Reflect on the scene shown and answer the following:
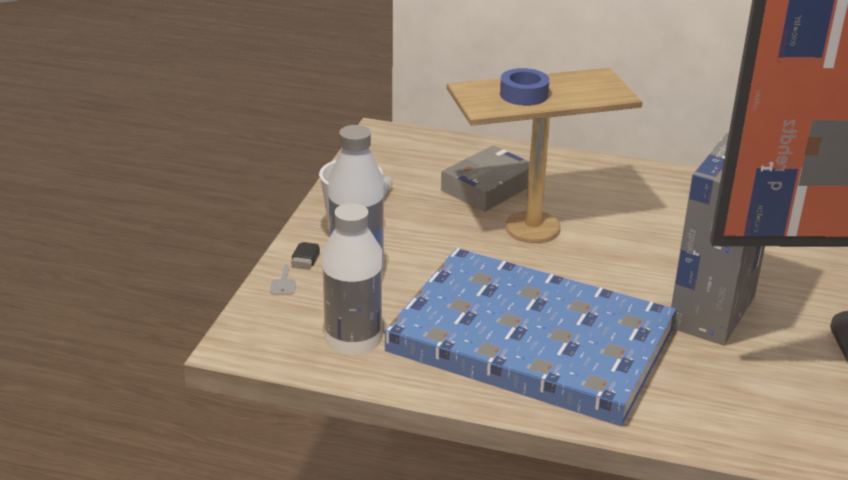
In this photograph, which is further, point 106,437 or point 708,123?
point 106,437

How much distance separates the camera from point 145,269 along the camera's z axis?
7.977 feet

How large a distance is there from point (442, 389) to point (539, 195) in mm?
294

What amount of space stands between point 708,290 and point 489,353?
21.9 centimetres

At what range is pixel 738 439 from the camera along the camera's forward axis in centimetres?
103.3

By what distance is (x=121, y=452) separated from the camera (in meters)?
1.975

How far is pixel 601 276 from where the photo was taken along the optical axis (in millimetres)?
1242

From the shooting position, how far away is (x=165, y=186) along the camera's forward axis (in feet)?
8.914

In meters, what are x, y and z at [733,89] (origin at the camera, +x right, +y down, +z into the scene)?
(0.406, -0.197, 1.562)

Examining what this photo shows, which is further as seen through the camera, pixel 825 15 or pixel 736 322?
pixel 736 322

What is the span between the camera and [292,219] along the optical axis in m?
1.326

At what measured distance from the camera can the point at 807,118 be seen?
38.12 inches

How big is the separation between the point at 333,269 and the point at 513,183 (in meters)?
0.356

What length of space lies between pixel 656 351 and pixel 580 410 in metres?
0.115

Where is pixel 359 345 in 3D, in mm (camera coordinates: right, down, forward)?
(-60, 99, 1118)

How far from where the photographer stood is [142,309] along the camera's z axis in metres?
2.315

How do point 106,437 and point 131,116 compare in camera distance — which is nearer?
point 106,437
